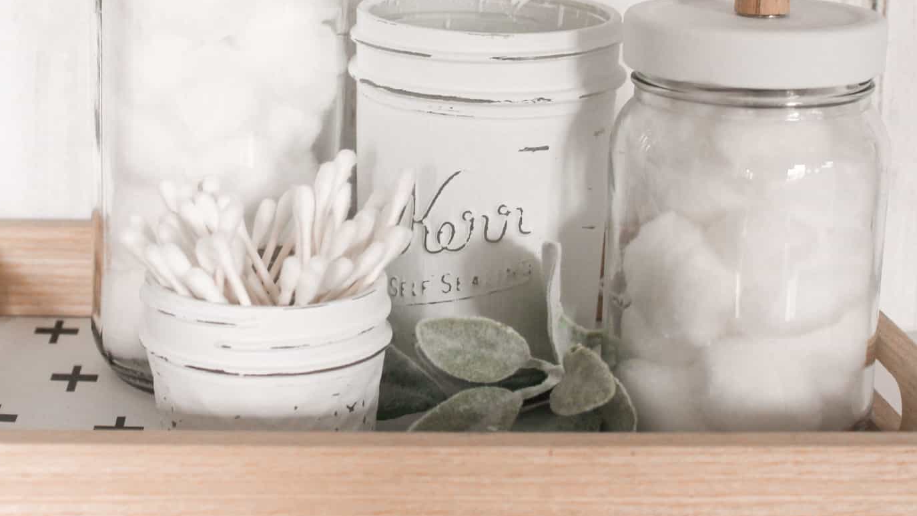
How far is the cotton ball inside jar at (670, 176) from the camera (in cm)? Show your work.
Endpoints: (613, 194), (746, 194)
True size: about 5.1 cm
Size in the image = 746 - 613 = 133 px
Focal length: about 1350 px
Distance from the camera = focal length * true size / size in the image = 1350 * 5.1 / 133 = 51.8 cm
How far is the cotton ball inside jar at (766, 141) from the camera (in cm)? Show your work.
Endpoints: (709, 134), (837, 134)
True size: about 4.8 cm
Size in the image = 837 - 709 = 128 px
Distance from the camera = focal length * true size / size in the image = 1350 * 4.8 / 128 = 50.6 cm
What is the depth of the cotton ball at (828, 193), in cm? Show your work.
Endpoints: (763, 191), (881, 195)
True size: about 4.5 cm
Size in the image = sqrt((881 - 763)^2 + (195 - 191)^2) = 118 px
Distance from the camera = focal length * true size / size in the image = 1350 * 4.5 / 118 = 51.5 cm
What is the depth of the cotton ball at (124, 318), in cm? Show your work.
Endpoints: (125, 265), (124, 359)
True size: about 4.3 cm
Size in the image = sqrt((125 - 124)^2 + (359 - 265)^2) = 94 px
Distance from the camera = focal length * true size / size in the image = 1350 * 4.3 / 94 = 61.8 cm
